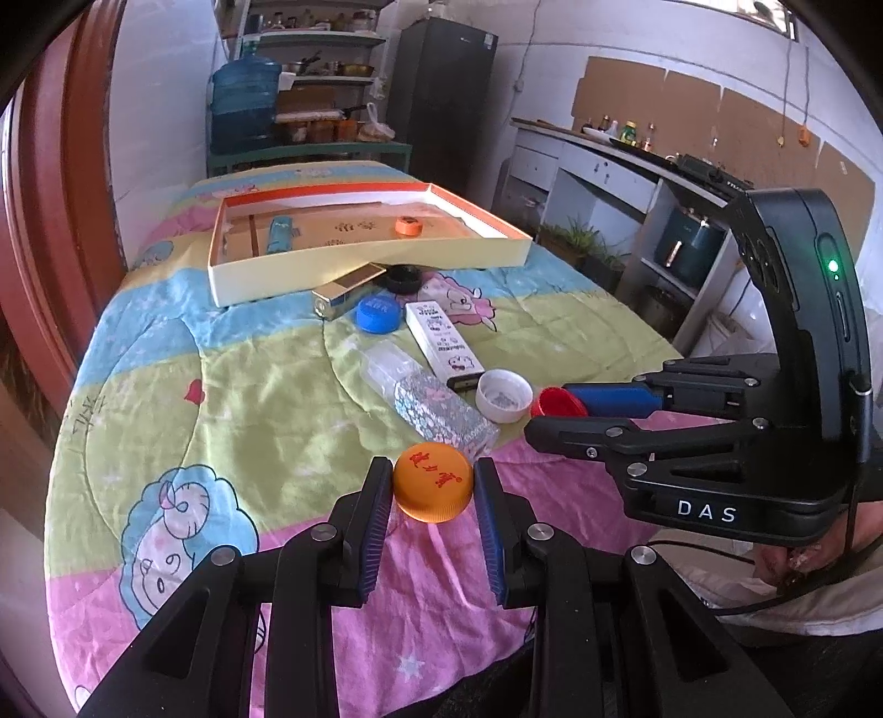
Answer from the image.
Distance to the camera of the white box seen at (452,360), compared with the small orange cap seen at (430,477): farther.
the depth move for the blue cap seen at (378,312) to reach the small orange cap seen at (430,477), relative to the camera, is closer
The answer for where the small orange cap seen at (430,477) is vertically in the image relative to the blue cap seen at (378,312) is down.
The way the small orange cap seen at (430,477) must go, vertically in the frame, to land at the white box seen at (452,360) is up.
